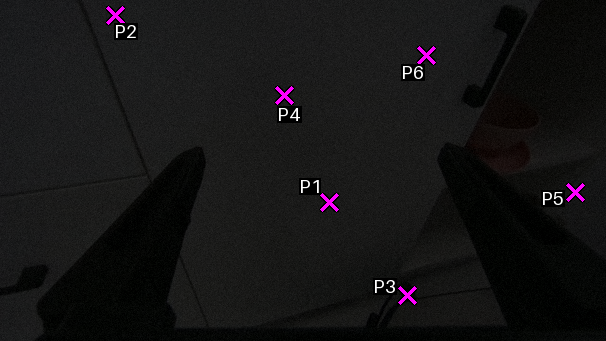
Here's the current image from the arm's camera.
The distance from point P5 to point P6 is 59.2 centimeters.
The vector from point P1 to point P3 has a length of 30.0 centimeters.
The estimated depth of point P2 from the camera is 20.5 centimeters.
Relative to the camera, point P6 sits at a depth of 30.4 centimeters.
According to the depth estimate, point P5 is 64.8 centimeters from the camera.
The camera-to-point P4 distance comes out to 28.5 centimeters.
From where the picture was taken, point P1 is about 41.4 centimeters away.
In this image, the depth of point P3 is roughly 58.2 centimeters.
